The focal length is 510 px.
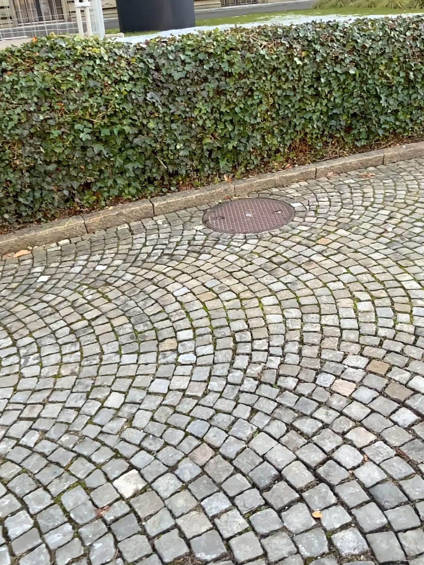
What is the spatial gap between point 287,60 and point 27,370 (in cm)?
349

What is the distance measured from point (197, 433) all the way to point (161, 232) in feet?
7.10

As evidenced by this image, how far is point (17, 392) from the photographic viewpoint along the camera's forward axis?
8.33 ft

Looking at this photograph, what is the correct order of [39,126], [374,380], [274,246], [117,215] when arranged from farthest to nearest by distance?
[117,215] → [39,126] → [274,246] → [374,380]

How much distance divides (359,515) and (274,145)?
370cm

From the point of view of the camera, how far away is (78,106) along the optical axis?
4.05 metres

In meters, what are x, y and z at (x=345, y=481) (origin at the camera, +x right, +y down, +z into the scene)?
(0.48, 0.73, 1.88)

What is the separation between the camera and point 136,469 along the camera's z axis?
2.04m

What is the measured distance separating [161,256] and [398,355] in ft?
6.00

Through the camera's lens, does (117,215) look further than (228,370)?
Yes

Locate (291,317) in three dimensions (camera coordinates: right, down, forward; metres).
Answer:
(0.44, 0.19, 2.84)

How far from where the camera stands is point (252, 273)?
10.9 feet

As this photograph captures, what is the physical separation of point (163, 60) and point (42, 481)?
345 cm

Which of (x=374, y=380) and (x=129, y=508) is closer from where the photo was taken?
(x=129, y=508)

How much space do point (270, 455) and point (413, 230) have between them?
2293 millimetres

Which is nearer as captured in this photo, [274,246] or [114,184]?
[274,246]

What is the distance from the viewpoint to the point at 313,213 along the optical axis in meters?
4.07

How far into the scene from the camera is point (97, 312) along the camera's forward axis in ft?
10.3

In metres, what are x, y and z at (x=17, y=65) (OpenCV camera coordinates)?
(-1.52, -1.70, 4.00)

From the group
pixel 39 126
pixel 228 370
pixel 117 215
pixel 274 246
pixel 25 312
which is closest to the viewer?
pixel 228 370

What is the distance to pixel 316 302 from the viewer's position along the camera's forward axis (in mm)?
2955

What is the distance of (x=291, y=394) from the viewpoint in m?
2.31

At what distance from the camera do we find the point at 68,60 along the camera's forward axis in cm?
406
